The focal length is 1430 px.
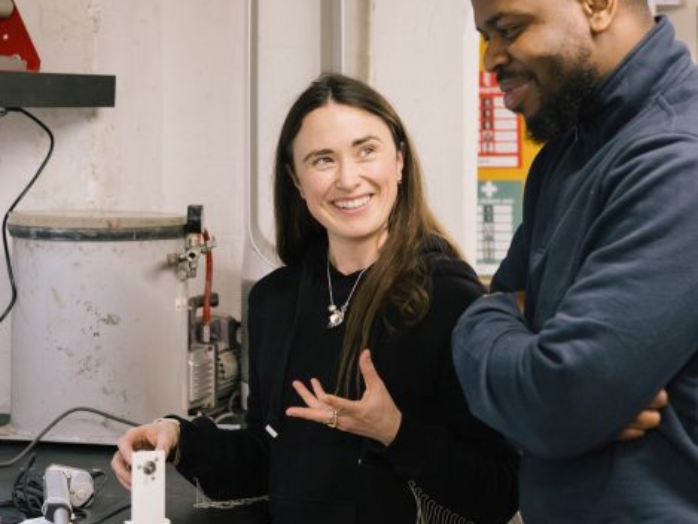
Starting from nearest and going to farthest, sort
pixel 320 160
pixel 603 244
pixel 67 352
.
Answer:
1. pixel 603 244
2. pixel 320 160
3. pixel 67 352

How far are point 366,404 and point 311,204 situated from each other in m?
0.40

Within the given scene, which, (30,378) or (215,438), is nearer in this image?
(215,438)

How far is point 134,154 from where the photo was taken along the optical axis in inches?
133

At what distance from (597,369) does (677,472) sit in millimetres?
167

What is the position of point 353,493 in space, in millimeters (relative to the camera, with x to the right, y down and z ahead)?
(7, 358, 2215)

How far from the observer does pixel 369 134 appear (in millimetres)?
2323

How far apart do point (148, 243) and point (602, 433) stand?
149 centimetres

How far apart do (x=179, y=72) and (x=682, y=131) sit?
6.86 feet

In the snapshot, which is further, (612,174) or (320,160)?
(320,160)

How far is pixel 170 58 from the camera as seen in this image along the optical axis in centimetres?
351

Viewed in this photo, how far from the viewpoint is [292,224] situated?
2.44 metres

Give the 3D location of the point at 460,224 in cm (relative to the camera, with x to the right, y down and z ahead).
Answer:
(24, -8, 318)

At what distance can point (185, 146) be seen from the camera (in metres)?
3.53

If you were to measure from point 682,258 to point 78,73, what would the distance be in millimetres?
1941

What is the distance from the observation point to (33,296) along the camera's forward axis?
9.50ft

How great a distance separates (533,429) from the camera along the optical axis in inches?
64.1

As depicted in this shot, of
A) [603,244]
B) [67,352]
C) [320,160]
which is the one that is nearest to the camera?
[603,244]

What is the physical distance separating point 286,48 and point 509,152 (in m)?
0.70

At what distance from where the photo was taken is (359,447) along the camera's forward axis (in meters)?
2.23

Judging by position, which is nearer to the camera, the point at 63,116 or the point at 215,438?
the point at 215,438

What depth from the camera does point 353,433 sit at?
86.7 inches

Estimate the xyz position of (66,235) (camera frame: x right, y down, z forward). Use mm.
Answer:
(-568, -53, 2859)
